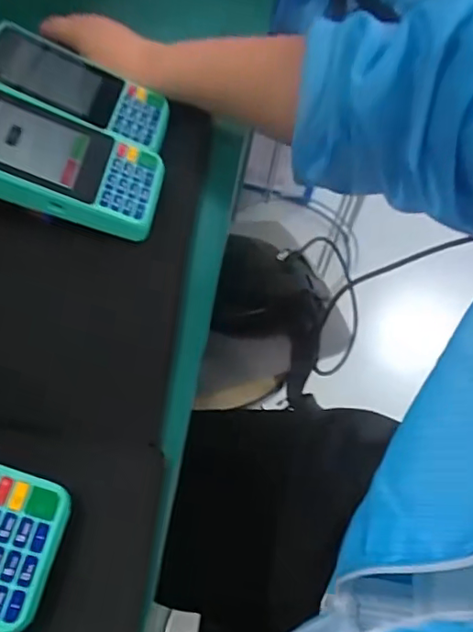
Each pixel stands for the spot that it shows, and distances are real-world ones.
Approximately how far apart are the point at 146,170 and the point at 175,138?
6.5 cm

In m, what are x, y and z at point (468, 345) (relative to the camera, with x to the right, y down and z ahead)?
(0.106, 0.014, 0.255)

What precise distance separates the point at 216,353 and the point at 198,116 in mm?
312

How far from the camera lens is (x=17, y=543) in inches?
9.65

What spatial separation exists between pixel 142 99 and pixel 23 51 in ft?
0.335

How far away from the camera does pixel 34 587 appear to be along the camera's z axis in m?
0.240

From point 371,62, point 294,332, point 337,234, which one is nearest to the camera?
point 371,62

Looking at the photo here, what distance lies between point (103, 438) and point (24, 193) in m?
0.207

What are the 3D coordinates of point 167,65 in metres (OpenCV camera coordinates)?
(-0.064, -0.224, 0.494)

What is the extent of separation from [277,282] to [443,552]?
0.462m

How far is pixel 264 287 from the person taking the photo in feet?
2.126

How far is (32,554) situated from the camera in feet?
0.806

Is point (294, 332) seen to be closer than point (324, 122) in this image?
No

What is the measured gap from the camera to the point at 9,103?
15.10 inches

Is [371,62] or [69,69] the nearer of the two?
[371,62]

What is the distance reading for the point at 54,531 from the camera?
25.6 centimetres

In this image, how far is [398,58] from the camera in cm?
34.5

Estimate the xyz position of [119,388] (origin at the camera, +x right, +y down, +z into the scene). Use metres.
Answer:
(-0.097, 0.060, 0.432)

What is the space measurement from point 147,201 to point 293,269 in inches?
11.59

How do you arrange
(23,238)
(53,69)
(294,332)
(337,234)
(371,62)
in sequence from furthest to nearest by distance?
(337,234), (294,332), (53,69), (23,238), (371,62)

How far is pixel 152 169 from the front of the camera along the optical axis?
1.334 feet

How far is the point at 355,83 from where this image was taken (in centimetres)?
34.7

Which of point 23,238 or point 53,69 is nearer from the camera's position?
point 23,238
